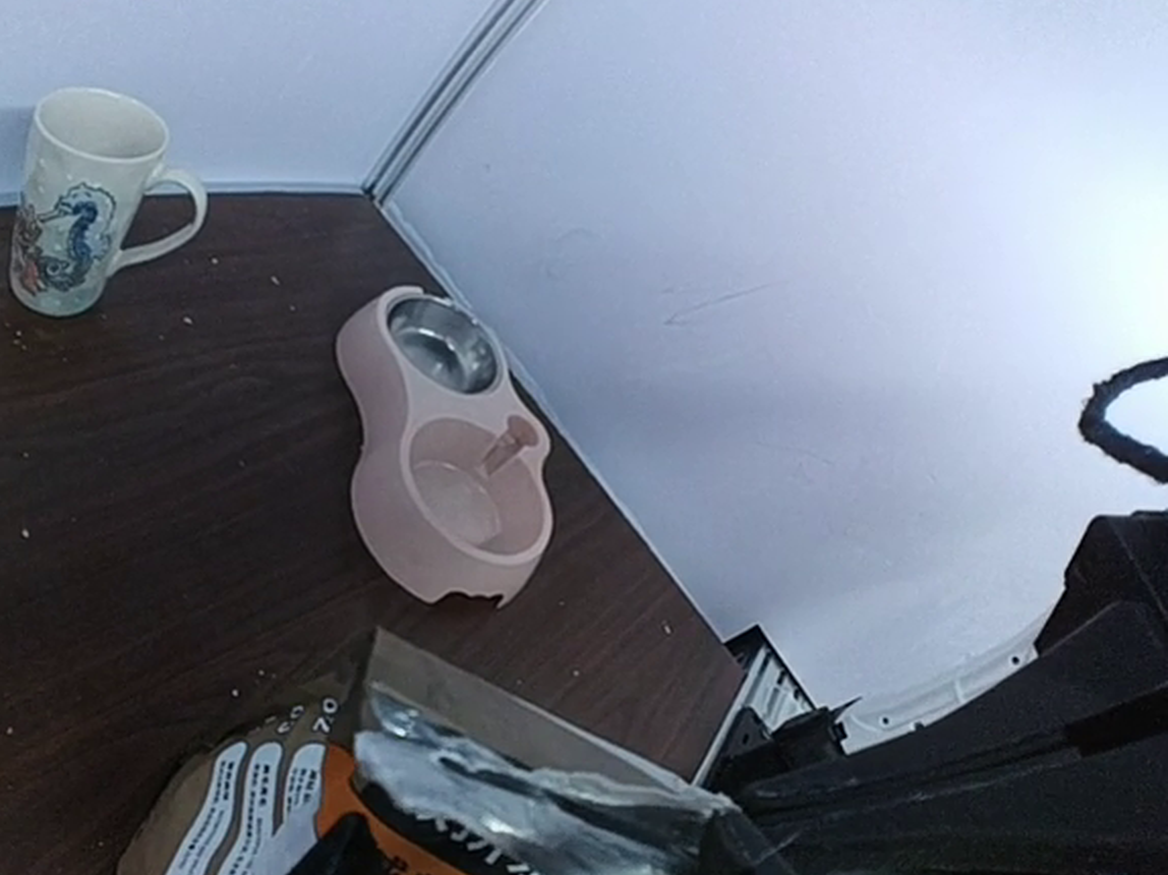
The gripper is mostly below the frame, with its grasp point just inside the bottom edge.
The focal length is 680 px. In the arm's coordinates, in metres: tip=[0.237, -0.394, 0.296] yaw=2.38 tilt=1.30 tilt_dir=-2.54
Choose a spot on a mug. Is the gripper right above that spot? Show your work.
Mug: pixel (80, 200)
Where the gripper would land: (541, 848)
Error right in the picture ≈ -0.225 m
Error up in the picture ≈ 0.320 m
Picture right, in the arm's axes = (cos(yaw), sin(yaw)) = (cos(2.38), sin(2.38)) = (-0.724, 0.690)
Picture up, in the arm's axes = (-sin(yaw), cos(yaw)) = (-0.690, -0.724)
Move = error right × picture right + error up × picture up = -0.225 × (-0.724, 0.690) + 0.320 × (-0.690, -0.724) = (-0.058, -0.387) m
New position = tip + move = (0.237, -0.394) + (-0.058, -0.387) = (0.179, -0.781) m
Length of the move = √((-0.058)² + (-0.387)²) = 0.391 m
Lined up (within 0.02 m)? 0.391 ≥ 0.02, so no
